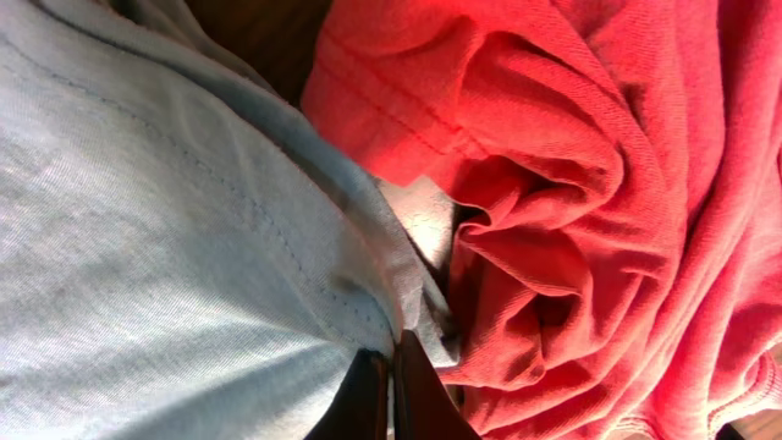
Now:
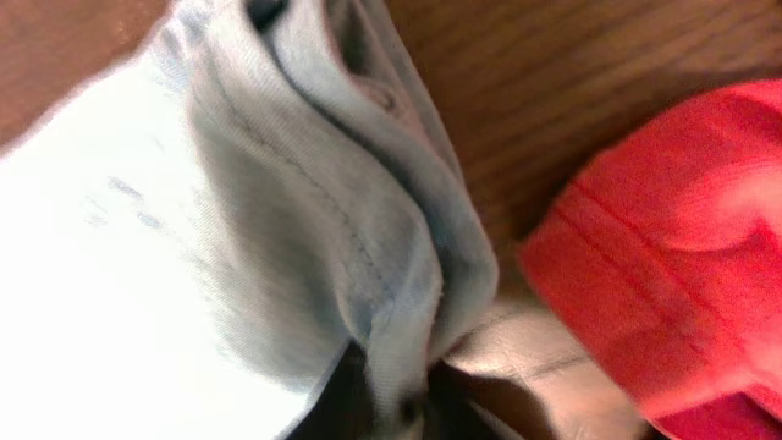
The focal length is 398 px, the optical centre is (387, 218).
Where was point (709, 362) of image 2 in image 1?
[413, 131]
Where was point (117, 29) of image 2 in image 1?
out of view
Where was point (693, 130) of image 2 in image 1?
out of view
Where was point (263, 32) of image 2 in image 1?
out of view
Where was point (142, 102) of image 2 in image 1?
out of view
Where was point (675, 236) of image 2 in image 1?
[374, 46]
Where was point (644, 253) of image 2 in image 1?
[357, 65]
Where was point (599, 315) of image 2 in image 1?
[338, 121]
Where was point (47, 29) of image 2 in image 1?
out of view
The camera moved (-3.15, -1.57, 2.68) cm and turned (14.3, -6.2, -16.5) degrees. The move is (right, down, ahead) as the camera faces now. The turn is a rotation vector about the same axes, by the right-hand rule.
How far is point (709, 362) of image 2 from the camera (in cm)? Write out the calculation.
Same point in image 1: (413, 131)
Lens distortion: small
Corrected for the turn = (413, 131) rotated by (-14.3, 6.2, 16.5) degrees = (465, 247)
Shift in x = 465 - 709 = -244 px
Pixels from centre = 465 - 387 = 78 px
Depth = (focal length · move right - pixels from centre · move ahead) / shift = (398 · (-3.15) - 78 · 2.68) / (-244) = (-1253.7 - 209.04) / (-244) = -1462.74 / (-244) = 6.0 cm
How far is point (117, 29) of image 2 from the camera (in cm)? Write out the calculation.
Same point in image 1: out of view, so can't triangulate
Depth ≈ 8.6 cm
